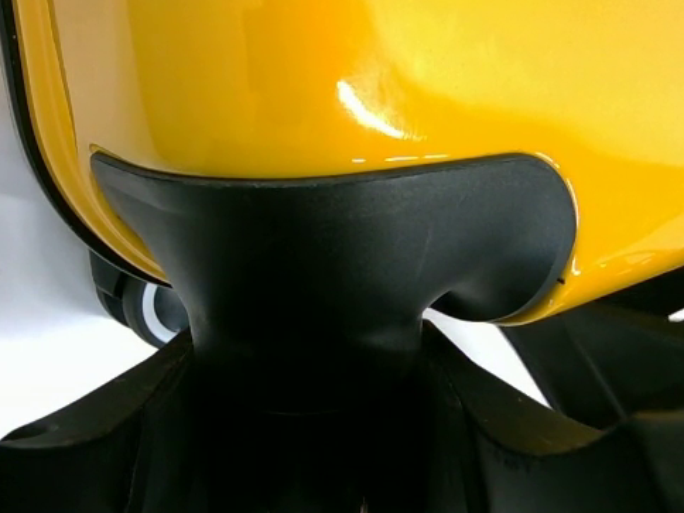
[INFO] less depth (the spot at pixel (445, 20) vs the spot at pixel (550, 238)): The spot at pixel (445, 20)
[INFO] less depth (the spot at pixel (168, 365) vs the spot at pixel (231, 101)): The spot at pixel (231, 101)
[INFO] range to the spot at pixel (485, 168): 0.089 meters
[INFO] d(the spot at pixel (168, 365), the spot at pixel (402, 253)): 0.050 meters
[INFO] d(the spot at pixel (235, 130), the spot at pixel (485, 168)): 0.040 meters
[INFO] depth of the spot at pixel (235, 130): 0.078 meters
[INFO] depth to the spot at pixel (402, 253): 0.091 meters
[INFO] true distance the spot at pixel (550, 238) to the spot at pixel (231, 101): 0.063 meters
